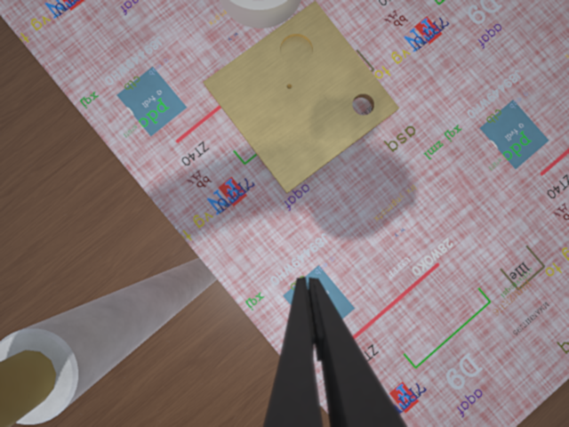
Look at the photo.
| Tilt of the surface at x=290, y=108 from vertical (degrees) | 90 |
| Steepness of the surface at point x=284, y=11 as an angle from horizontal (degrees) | 90 |
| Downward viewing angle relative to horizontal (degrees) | 88 |
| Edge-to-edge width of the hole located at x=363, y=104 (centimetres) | 2.3 |
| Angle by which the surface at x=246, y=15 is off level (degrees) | 90 |
